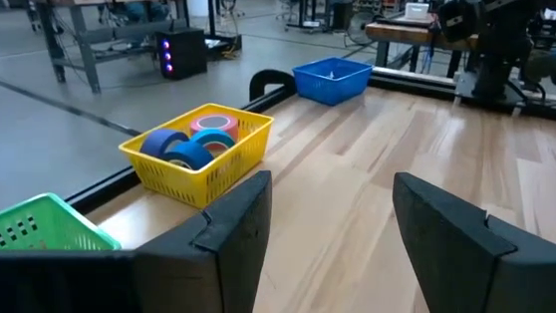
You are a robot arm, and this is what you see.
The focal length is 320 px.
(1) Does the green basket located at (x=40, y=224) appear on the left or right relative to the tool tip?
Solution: left
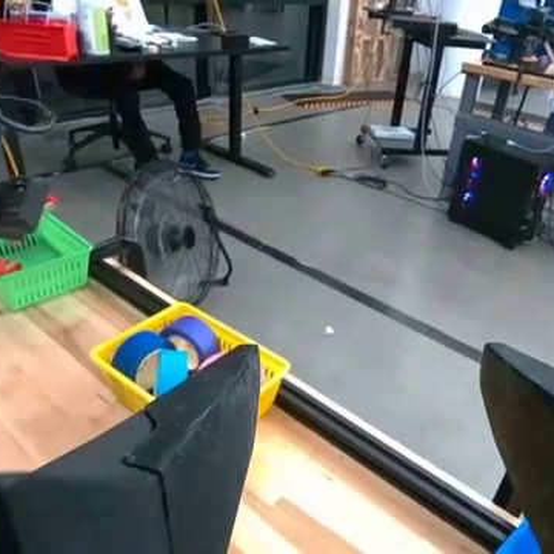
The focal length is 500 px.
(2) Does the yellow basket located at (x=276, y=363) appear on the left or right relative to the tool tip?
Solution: left
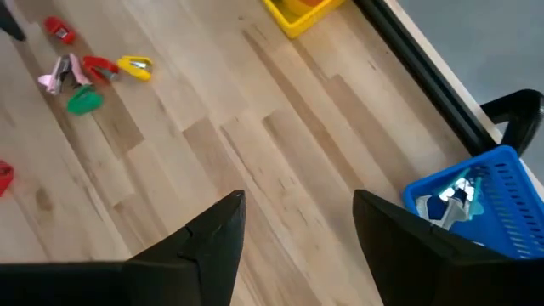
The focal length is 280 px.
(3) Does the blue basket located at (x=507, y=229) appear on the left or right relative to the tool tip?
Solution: right
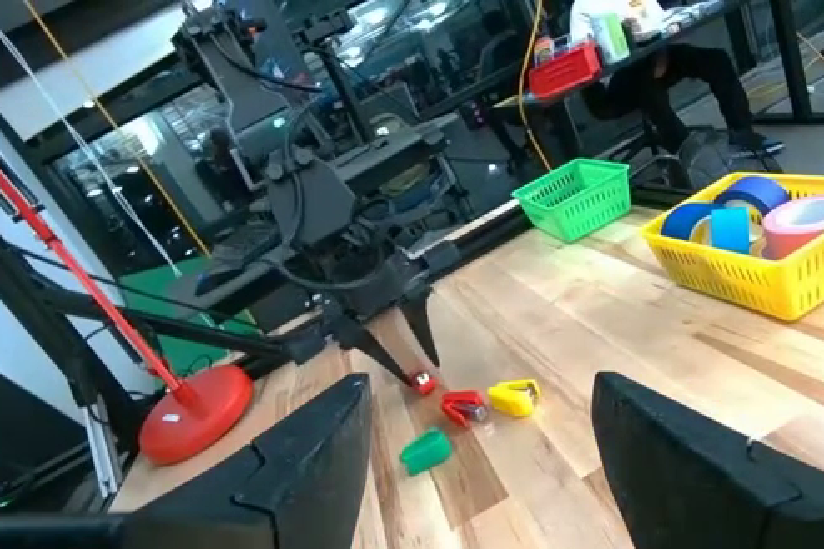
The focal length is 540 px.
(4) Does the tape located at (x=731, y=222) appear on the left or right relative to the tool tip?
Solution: right
